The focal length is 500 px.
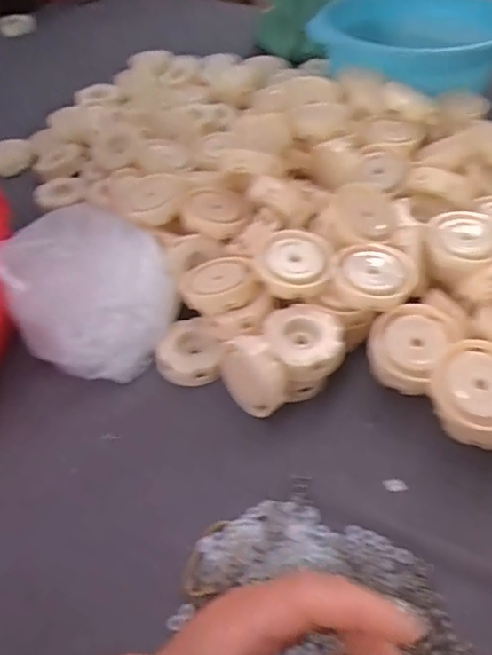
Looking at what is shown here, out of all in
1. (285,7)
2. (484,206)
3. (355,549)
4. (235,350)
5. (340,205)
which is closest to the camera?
(355,549)

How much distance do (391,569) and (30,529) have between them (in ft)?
0.897

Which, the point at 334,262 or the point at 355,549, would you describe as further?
the point at 334,262

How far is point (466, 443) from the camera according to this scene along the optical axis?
1.316 feet

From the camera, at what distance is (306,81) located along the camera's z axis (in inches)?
25.18

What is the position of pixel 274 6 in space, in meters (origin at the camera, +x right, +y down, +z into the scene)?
(0.051, -0.564, 0.877)

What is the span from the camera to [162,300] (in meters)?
0.458

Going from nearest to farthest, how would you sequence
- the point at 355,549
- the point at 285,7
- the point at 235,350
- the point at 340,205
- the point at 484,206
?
the point at 355,549 < the point at 235,350 < the point at 340,205 < the point at 484,206 < the point at 285,7

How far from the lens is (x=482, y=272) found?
0.424 metres

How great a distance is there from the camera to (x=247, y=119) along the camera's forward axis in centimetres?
62.5

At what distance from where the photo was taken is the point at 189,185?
0.532m

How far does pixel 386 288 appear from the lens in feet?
1.380

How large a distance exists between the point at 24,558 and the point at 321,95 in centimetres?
58.9

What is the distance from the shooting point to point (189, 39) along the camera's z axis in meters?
1.282

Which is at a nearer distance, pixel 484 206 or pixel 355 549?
pixel 355 549

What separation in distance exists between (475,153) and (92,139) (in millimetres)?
470

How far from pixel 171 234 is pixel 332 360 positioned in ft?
0.716

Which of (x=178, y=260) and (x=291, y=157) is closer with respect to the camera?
(x=178, y=260)

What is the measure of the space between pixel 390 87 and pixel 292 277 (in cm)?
33.6

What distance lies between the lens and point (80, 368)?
449 mm

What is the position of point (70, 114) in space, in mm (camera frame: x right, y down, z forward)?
(-244, -295, 693)

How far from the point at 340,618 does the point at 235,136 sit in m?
0.564

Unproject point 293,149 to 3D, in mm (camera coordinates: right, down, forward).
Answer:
(52, -196, 549)
